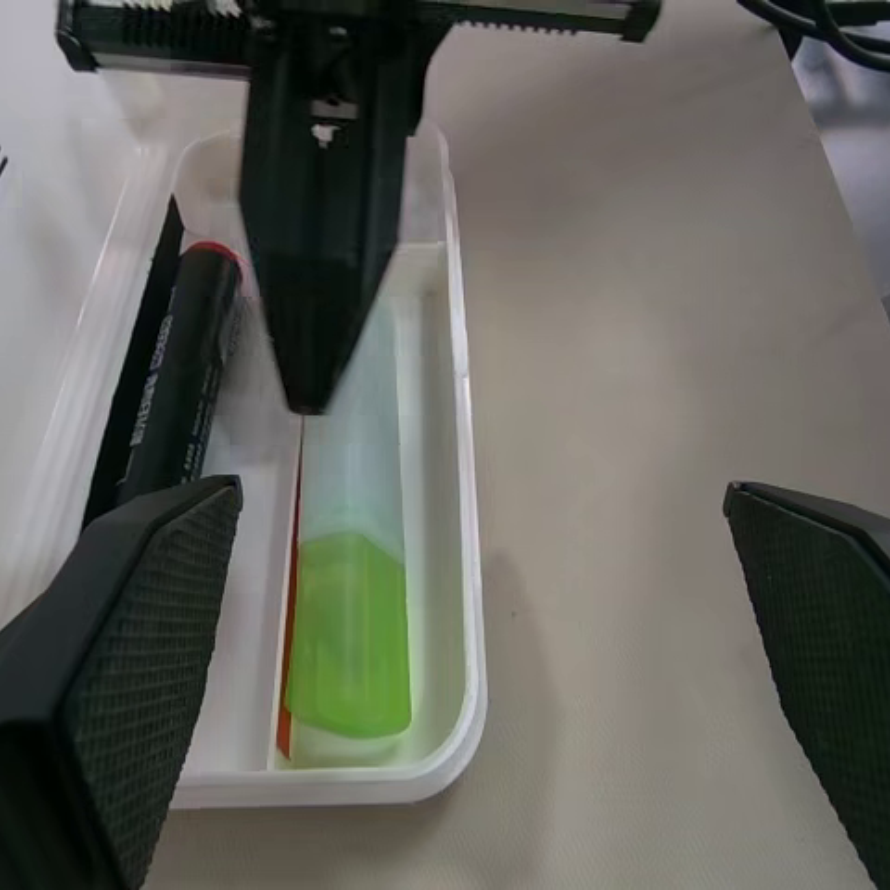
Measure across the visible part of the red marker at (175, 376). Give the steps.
Actual span ≈ 1.4 cm
Edge pixels: (153, 370), (217, 387)
Span in pixels = sqrt((217 - 153)^2 + (387 - 370)^2) = 66 px
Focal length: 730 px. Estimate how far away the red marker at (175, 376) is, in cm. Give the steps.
Depth = focal length * actual span / span in pixels = 730 * 1.4 / 66 = 15.5 cm
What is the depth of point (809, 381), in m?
0.164
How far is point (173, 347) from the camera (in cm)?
15.8
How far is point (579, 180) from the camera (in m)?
0.207
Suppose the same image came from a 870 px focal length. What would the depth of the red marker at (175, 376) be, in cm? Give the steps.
Depth = focal length * actual span / span in pixels = 870 * 1.4 / 66 = 18.5 cm
